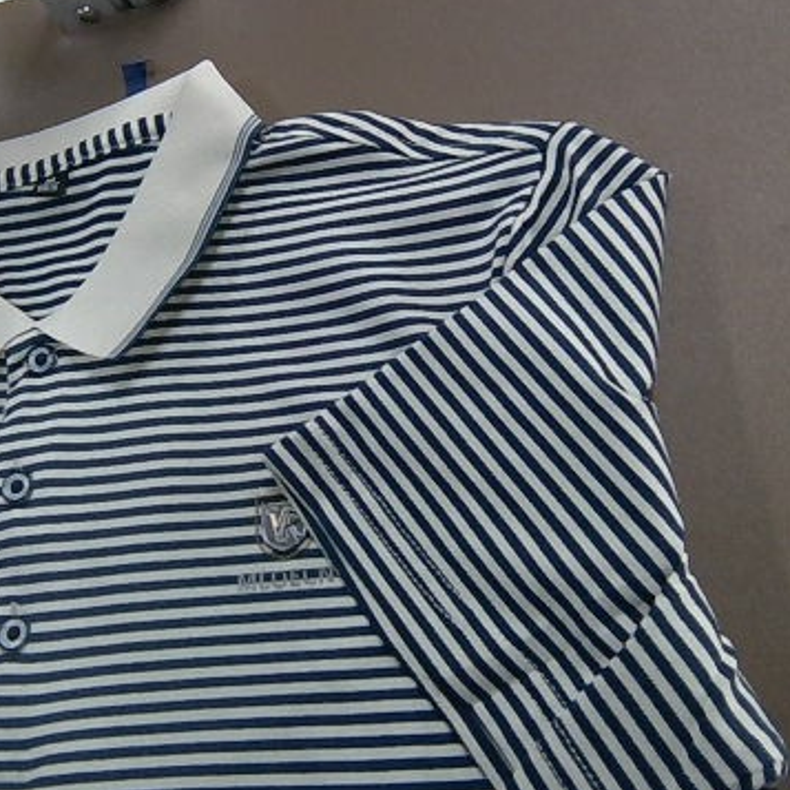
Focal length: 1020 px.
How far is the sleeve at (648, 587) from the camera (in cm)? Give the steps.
Actual span ≈ 15.7 cm
Opposite edges: (458, 313), (779, 777)
Span in pixels = √((779 - 458)² + (777 - 313)²) = 564 px
Depth = focal length · actual span / span in pixels = 1020 · 15.7 / 564 = 28.4 cm
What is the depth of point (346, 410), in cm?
33.1
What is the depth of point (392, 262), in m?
0.35
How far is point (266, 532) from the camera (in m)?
0.33
